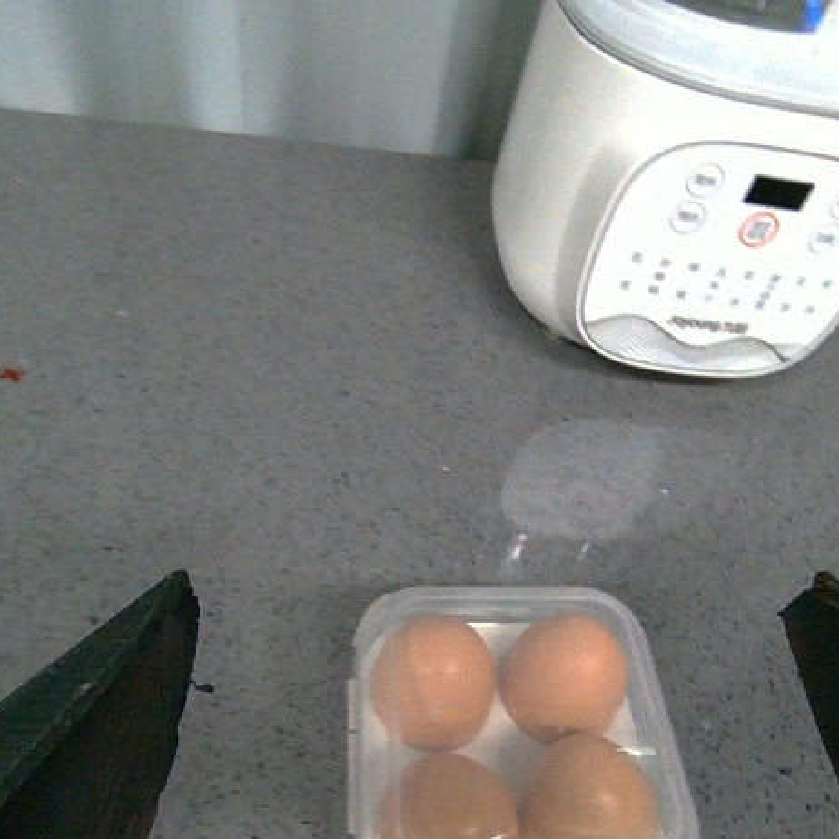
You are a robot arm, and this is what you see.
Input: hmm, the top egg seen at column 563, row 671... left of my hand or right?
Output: right
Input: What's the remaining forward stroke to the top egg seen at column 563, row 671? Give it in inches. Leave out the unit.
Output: 3.6
